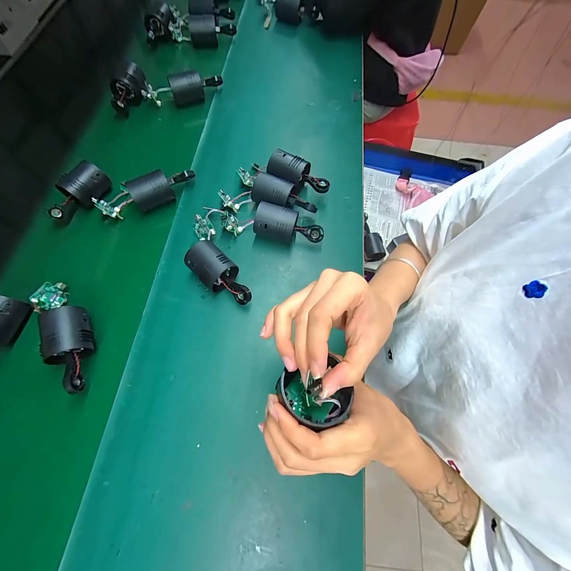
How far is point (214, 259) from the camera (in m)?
0.38
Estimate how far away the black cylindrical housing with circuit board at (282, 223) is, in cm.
43.7
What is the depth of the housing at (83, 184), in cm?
45.9
